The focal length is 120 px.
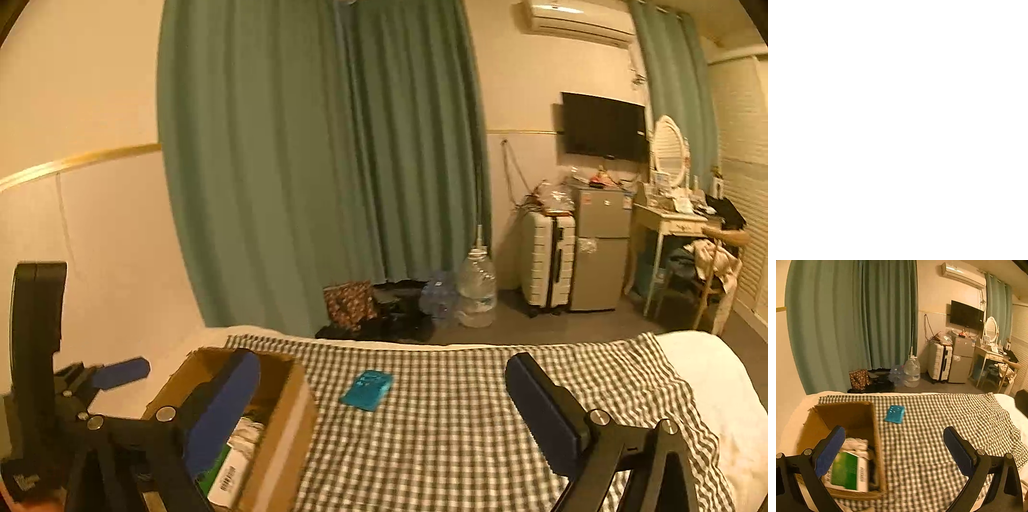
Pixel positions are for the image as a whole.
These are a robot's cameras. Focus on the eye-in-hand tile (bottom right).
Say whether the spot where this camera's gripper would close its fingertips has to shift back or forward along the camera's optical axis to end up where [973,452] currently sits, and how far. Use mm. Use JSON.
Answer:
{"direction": "back", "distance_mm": 64}

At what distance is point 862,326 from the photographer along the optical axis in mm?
1714

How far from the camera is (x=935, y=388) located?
175.3 centimetres

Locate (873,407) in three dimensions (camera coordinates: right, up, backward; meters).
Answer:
(-0.083, -0.064, -0.342)

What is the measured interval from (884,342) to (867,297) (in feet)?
2.838

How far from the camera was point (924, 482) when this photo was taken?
27.0 centimetres

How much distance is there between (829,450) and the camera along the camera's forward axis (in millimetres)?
67

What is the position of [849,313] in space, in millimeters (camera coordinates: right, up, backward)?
(-636, 924, -1204)

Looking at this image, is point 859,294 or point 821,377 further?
point 859,294

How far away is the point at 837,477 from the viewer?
15.9cm

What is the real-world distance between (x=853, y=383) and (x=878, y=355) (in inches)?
30.39

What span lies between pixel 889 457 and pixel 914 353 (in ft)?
6.174

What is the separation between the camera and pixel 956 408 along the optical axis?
0.540 m

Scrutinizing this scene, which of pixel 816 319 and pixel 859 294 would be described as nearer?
pixel 816 319

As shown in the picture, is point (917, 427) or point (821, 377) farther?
point (821, 377)

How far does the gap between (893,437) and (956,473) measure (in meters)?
0.268

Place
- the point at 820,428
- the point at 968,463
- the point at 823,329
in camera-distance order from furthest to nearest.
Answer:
the point at 823,329, the point at 820,428, the point at 968,463

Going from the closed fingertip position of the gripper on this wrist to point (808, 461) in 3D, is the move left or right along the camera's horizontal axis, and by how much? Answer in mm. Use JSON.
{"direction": "left", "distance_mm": 50}

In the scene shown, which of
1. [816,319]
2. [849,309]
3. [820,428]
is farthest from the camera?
[849,309]

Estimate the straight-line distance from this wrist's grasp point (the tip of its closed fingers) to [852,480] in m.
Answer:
0.174

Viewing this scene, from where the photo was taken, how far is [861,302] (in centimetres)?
149.6

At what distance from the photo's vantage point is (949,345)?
1.590m

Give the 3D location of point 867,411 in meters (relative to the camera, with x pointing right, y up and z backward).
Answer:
(-0.110, -0.080, -0.369)

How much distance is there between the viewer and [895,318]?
176.4 cm

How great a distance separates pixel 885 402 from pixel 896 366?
4.600ft

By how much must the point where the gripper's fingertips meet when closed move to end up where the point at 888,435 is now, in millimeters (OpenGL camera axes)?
(-38, -144, -288)

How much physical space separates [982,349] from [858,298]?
2.154 metres
